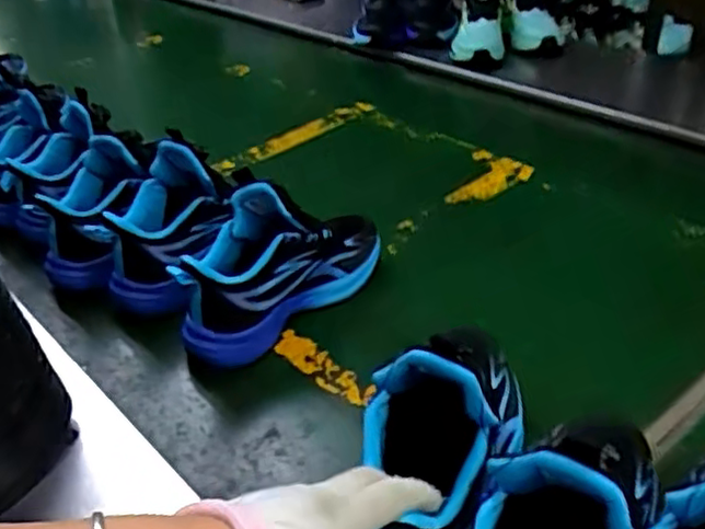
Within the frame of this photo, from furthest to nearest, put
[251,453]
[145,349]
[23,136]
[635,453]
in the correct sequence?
[23,136], [145,349], [251,453], [635,453]

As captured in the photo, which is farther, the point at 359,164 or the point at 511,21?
the point at 511,21

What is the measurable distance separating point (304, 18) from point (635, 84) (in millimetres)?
755

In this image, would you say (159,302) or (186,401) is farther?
(159,302)

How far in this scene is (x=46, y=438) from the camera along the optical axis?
53.8 cm

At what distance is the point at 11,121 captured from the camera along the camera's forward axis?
1028 millimetres

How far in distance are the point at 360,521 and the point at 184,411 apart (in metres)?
0.29

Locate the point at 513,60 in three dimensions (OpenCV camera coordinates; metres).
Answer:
(0.262, -0.335, 1.239)

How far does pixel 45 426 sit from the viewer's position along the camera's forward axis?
0.54 metres

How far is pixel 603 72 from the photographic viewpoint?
179.3 centimetres

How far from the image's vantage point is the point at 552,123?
119.3cm

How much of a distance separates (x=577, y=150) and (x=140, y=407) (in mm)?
828

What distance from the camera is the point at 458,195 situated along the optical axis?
3.021 feet

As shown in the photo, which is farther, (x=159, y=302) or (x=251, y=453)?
(x=159, y=302)

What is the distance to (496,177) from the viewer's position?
3.100 ft

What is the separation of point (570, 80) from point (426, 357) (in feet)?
5.05

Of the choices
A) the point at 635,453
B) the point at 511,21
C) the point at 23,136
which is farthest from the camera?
the point at 511,21

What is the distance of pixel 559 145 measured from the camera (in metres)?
1.20

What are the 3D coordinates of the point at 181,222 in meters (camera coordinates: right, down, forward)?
(-0.172, -0.042, 0.715)

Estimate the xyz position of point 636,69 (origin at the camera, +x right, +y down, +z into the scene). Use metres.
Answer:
(0.638, -0.441, 1.740)

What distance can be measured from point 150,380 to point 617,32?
1.53 m

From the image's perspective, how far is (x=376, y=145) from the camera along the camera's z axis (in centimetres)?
109.1

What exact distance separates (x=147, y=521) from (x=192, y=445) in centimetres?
24.6
